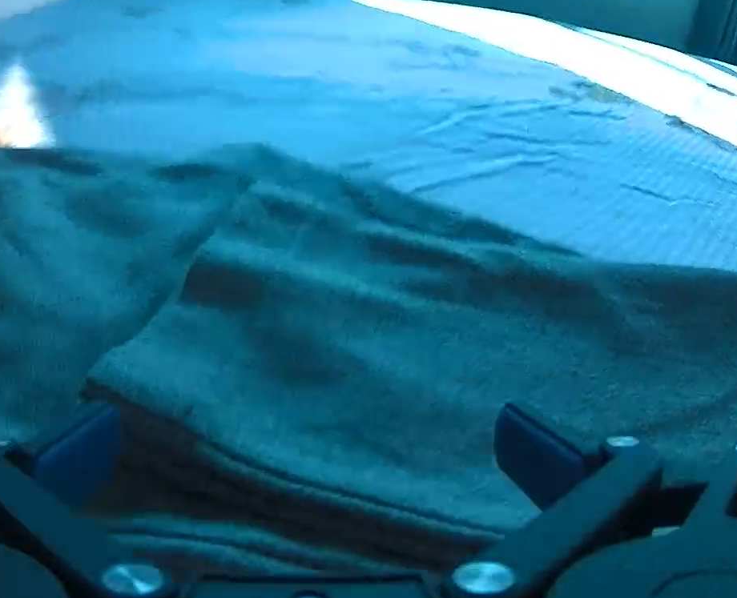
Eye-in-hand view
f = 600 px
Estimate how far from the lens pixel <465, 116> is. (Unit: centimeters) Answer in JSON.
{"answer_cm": 47.6}
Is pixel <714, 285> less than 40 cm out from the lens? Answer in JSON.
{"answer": true}
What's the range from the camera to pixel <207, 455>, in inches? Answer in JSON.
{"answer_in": 6.2}
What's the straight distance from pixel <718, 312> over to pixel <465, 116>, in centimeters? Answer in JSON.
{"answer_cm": 30.2}
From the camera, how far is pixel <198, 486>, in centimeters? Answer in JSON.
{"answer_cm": 15.8}
